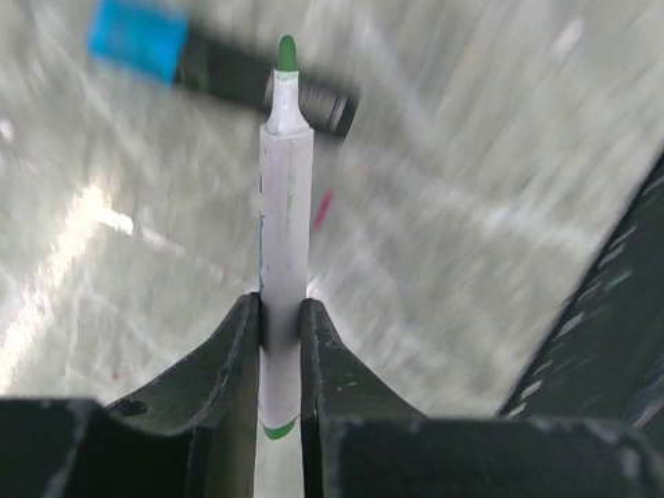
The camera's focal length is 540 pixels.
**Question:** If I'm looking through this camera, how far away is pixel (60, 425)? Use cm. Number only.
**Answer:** 3.5

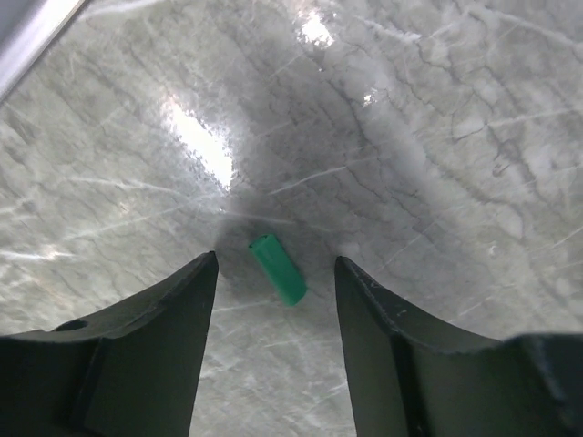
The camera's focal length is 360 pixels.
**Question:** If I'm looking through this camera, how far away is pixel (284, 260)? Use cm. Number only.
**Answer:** 15.1

